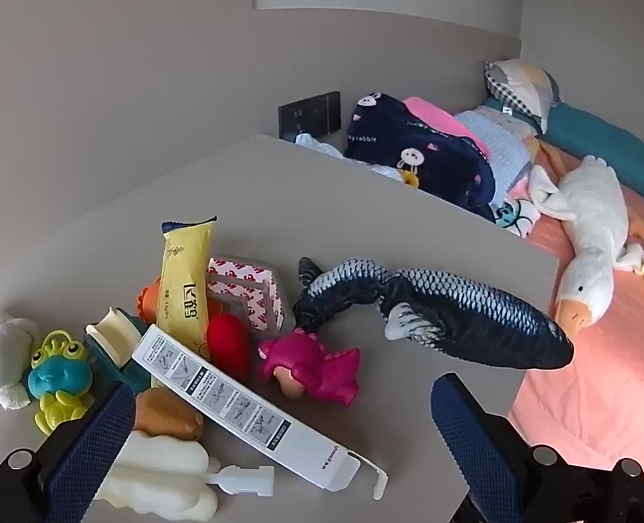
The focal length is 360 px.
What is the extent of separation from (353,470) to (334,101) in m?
0.682

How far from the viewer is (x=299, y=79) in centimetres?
59.7

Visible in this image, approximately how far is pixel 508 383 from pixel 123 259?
37.3cm

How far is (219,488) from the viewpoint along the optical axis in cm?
17.7

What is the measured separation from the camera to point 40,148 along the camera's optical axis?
0.307 m

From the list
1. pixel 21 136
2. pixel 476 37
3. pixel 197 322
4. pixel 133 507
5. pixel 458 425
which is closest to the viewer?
pixel 458 425

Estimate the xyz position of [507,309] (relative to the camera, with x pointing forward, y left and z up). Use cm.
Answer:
(22.6, -12.9, -3.2)

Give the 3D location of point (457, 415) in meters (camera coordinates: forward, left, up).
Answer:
(0.090, -0.039, -0.042)

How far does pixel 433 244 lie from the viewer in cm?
36.4

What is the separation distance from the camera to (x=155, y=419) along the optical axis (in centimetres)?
17.9

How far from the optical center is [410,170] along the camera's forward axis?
586mm

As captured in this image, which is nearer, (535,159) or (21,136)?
(21,136)

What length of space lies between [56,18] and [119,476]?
17.34 inches

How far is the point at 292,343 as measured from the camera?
22.1cm

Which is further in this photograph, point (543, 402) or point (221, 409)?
point (543, 402)

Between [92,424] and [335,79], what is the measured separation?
733 millimetres

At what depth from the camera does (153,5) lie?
0.330 meters

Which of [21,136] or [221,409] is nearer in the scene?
[221,409]

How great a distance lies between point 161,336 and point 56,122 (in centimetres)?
31.2

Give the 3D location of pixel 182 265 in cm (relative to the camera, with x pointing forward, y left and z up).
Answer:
(24.5, 9.9, -0.3)

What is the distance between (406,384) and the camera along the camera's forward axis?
0.791ft

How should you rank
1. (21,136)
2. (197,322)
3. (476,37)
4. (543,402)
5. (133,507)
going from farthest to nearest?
(476,37) > (543,402) > (21,136) > (197,322) > (133,507)

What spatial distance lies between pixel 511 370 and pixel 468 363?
4.0cm
